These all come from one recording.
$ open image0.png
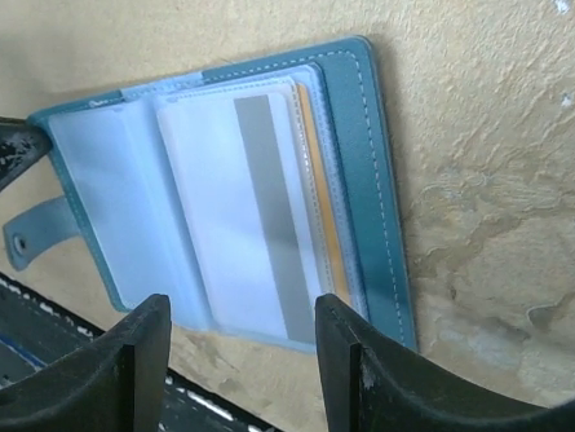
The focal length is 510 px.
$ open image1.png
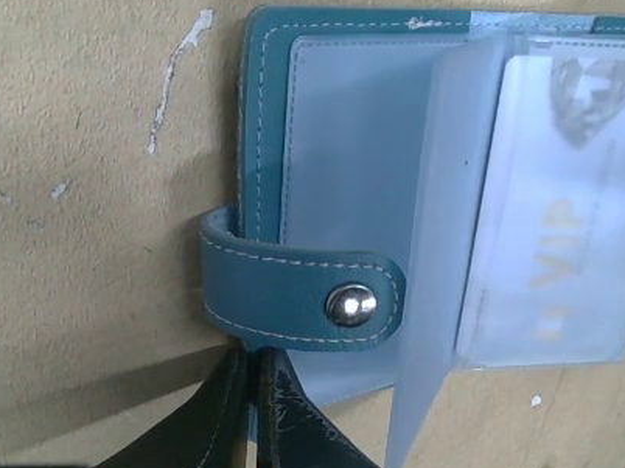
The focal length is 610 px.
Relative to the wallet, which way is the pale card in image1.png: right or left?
right
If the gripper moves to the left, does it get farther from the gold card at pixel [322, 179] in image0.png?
yes
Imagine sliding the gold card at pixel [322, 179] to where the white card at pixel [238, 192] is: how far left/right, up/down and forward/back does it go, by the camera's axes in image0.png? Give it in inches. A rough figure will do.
1 in to the left / 0 in down / 1 in forward
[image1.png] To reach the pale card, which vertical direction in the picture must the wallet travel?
up
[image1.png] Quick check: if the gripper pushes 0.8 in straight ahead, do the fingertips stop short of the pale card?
yes
